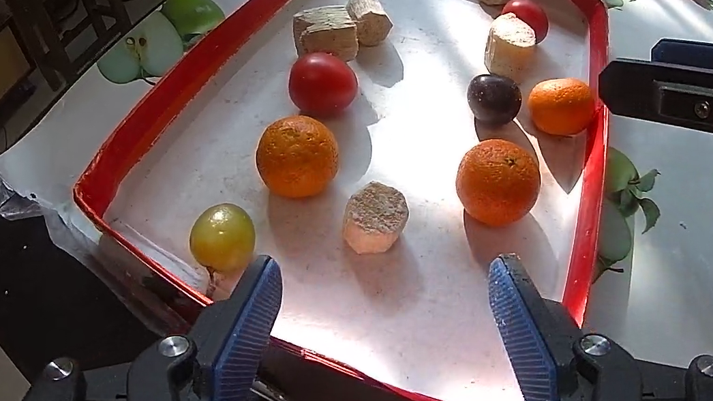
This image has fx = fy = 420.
Suppose a fan blew on the yellow-green grape near (221, 236) from the side that faces the centre of the picture. Which way would it get pushed, left or right?
A. left
B. right
=> A
Could the gripper sweep through the whole left half of the photo and hit the yellow-green grape near (221, 236)?
A. yes
B. no
=> A
